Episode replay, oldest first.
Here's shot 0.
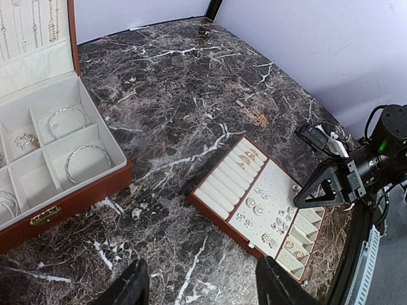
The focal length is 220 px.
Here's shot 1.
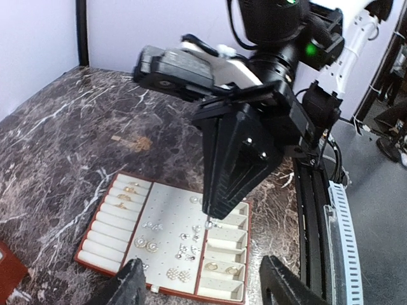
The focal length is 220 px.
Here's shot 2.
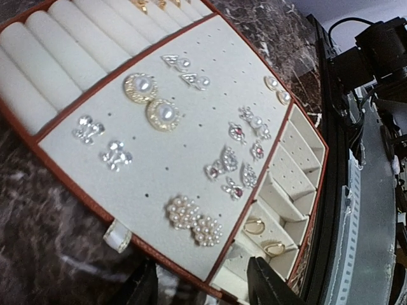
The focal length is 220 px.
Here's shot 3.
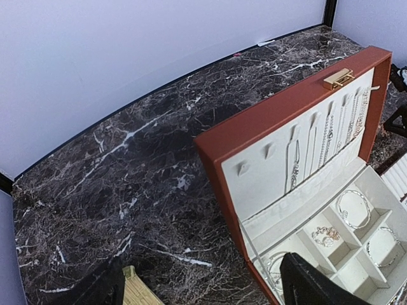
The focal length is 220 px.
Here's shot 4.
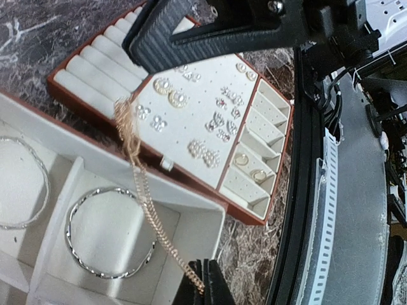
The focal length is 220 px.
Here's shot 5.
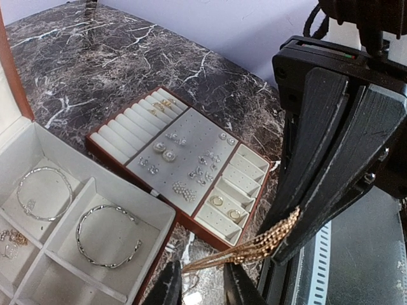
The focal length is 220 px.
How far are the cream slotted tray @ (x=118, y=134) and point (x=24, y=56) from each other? ~28.3 cm.
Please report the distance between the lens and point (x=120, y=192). ~19.1 cm.
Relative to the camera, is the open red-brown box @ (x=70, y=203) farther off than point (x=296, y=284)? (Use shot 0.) Yes.
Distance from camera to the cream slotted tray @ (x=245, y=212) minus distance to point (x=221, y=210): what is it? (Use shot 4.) ~5.7 cm.
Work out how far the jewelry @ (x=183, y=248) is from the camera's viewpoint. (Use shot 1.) ~25.2 cm.
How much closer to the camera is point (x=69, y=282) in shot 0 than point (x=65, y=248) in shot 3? 12.6 cm.
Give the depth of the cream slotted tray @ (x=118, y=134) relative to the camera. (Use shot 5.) ~25.0 cm.
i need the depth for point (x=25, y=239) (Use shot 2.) ~7.0 cm.
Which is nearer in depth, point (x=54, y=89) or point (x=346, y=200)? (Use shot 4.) Point (x=54, y=89).
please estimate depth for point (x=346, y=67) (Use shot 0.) ~54.3 cm.
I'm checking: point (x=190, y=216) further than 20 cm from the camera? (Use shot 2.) No.
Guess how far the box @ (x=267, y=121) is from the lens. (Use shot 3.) ~12.6 cm.
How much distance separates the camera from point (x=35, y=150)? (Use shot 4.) ~12.1 cm.
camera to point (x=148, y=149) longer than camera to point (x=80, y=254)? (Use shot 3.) Yes.
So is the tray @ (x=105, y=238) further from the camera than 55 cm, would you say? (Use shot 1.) No.
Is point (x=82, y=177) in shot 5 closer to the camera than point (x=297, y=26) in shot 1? No.
